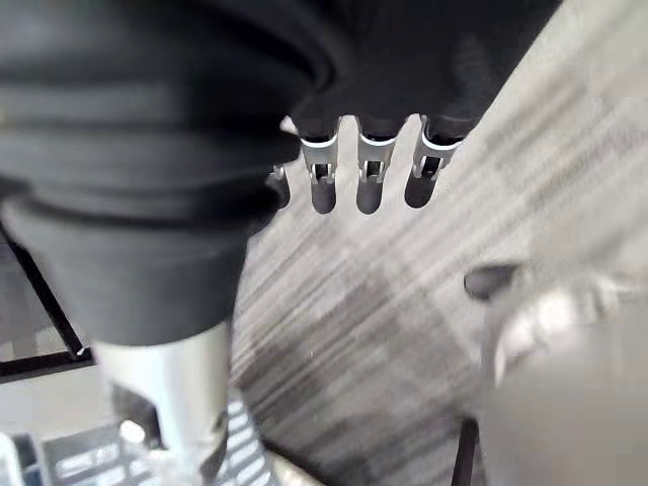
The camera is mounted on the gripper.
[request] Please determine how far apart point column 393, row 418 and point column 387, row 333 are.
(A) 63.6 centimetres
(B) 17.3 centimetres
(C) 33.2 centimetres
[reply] B
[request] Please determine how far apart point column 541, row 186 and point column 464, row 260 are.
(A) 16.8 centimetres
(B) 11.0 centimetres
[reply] A
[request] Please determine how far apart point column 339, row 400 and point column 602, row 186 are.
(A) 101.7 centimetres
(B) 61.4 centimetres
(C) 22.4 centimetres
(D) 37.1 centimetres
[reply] B
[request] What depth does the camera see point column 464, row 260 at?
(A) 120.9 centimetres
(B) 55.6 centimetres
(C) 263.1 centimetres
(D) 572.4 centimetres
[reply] B
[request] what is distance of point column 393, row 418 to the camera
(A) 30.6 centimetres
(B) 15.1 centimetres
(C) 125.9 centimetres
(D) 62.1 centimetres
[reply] D
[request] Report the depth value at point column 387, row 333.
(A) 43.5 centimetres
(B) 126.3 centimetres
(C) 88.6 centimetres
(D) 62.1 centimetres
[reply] D
